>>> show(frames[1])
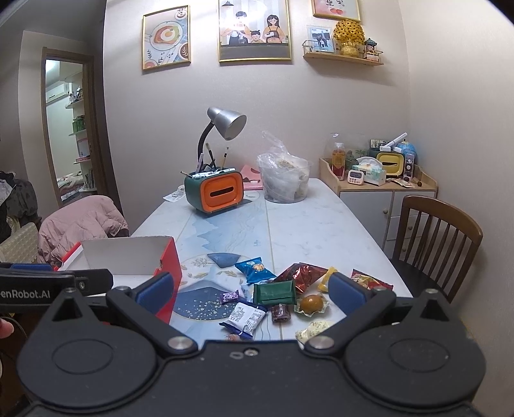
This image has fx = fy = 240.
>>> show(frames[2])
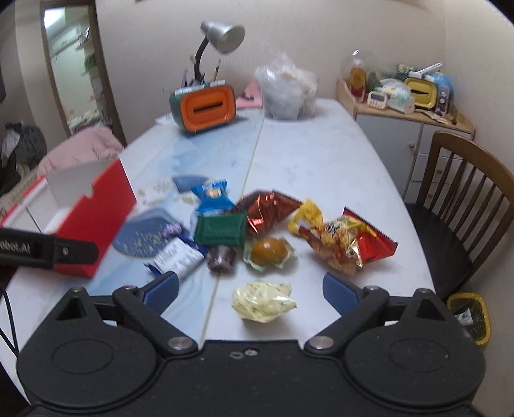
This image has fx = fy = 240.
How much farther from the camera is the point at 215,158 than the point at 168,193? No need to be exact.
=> 4in.
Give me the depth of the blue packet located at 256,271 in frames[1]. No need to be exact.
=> 20in.
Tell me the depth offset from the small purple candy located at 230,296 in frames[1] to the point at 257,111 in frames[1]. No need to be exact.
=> 28in.
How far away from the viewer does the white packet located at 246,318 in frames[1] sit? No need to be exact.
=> 16in.
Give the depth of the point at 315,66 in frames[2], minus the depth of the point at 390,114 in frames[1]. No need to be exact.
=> -9in.
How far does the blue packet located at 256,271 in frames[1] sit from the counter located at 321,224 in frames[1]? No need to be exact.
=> 14in.
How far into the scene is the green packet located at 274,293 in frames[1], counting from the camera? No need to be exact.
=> 17in.
